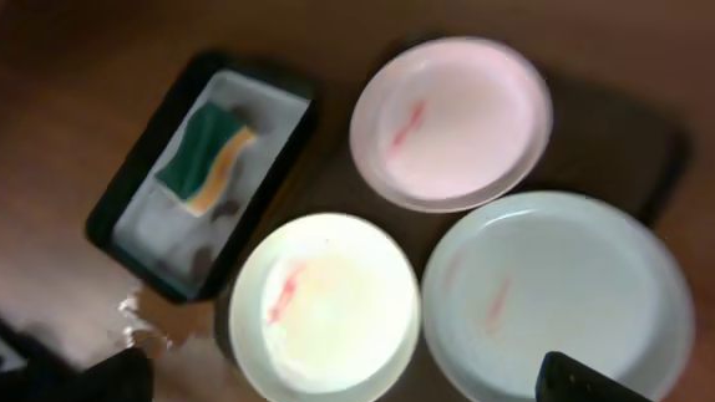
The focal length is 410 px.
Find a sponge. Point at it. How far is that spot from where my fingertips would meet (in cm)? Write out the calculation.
Where the fingertips would meet: pixel (341, 370), depth ~ 9.5 cm
Sponge: pixel (194, 174), depth ~ 45.8 cm
Ahead = object depth - fingertip depth = 45.8 - 9.5 = 36.3 cm
Right of the fingertips ~ -16.8 cm
Down from the fingertips ~ -8.9 cm
Distance = sqrt(ahead**2 + right**2 + down**2) = sqrt(36.3**2 + (-16.8)**2 + (-8.9)**2) = 41.0 cm
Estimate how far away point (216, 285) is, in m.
0.432
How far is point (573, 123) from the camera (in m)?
0.382
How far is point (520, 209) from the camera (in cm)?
36.6
